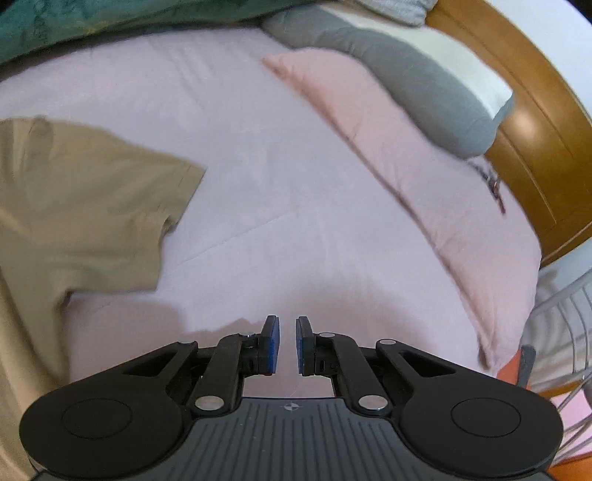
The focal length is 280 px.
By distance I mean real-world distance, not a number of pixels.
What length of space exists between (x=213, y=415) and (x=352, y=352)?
2.00 inches

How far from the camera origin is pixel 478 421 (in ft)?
0.152

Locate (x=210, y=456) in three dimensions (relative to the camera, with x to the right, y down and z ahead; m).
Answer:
(-0.018, 0.039, 0.042)

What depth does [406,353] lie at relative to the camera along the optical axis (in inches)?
3.42

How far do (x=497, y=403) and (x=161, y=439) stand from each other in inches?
3.18

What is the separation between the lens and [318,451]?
0.148ft

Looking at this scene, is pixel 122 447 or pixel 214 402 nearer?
pixel 122 447

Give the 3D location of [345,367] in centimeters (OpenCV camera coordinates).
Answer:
(1.3, 3.3, 7.7)

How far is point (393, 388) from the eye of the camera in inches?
2.90

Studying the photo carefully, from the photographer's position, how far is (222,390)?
0.064 meters

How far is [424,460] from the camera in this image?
4.0 centimetres

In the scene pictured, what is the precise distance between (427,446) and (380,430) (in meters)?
0.011

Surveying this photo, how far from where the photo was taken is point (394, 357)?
0.082m

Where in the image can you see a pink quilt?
(425, 192)

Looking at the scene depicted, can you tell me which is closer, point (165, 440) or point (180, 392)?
point (165, 440)

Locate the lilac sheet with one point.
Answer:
(296, 192)

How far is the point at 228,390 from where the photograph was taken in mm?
65
